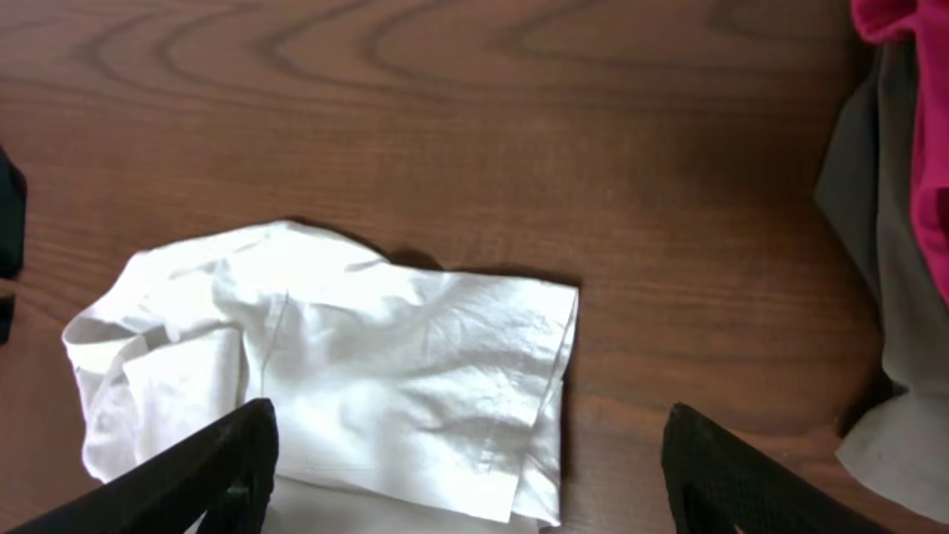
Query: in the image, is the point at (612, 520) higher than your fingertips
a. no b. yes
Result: a.
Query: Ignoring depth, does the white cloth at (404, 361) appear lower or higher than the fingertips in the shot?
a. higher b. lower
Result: a.
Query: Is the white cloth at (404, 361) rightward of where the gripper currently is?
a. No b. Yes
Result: a.
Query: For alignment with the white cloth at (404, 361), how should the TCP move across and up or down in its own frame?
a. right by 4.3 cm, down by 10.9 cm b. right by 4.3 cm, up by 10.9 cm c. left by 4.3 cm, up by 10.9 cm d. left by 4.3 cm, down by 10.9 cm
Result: d.
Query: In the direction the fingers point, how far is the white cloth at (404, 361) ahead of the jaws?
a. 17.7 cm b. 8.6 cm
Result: a.
